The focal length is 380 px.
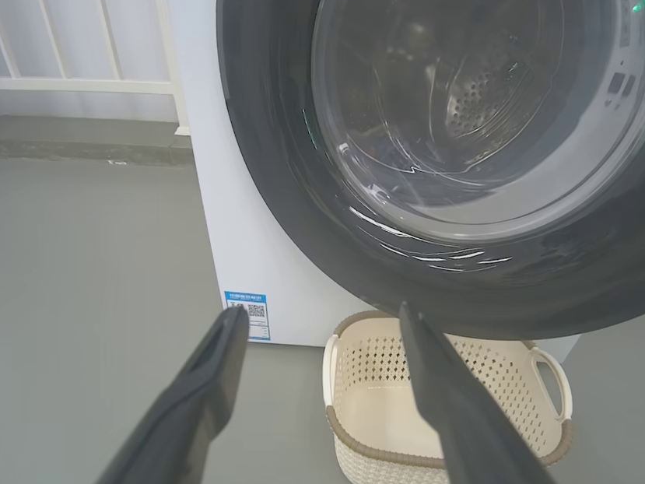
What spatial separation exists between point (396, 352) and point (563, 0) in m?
0.465

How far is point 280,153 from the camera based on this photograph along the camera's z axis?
0.406 meters

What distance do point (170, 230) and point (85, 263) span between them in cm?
19.3

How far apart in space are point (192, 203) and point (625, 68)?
3.142ft

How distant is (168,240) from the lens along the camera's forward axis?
0.913 metres

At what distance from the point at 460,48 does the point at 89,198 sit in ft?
3.479

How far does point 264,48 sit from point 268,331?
0.425m

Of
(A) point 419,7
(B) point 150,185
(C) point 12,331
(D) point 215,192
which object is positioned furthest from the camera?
(B) point 150,185

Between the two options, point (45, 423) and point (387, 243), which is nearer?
point (387, 243)

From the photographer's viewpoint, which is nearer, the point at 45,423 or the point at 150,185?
the point at 45,423

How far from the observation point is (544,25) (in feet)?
1.185

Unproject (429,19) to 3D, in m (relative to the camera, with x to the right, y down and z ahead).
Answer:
(0.105, -0.219, 0.370)

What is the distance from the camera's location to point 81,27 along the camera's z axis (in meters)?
1.096

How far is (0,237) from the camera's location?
912 mm

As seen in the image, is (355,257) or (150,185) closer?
(355,257)

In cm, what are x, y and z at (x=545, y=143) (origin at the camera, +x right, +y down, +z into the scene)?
(24.8, -11.0, 41.5)

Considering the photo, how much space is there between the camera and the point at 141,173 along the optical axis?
1201mm

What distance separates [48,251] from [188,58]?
27.52 inches

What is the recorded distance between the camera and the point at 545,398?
1.474 feet

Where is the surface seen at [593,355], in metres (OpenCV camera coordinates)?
(0.466, 0.196, 0.632)

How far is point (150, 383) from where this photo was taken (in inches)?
23.28

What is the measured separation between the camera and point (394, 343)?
55.6 cm

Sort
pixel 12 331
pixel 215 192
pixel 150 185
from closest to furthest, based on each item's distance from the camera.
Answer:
pixel 215 192 < pixel 12 331 < pixel 150 185
